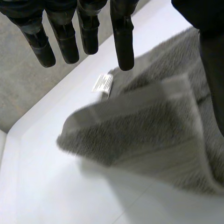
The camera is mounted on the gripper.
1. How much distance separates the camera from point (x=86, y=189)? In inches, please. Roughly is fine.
9 in
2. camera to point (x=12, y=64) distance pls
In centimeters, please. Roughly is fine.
57 cm
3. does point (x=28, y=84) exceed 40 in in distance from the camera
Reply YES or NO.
NO
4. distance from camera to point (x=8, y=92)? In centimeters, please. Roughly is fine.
59 cm
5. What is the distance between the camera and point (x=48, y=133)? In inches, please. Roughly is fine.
16 in
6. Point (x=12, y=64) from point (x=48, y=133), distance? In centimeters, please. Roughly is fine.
29 cm
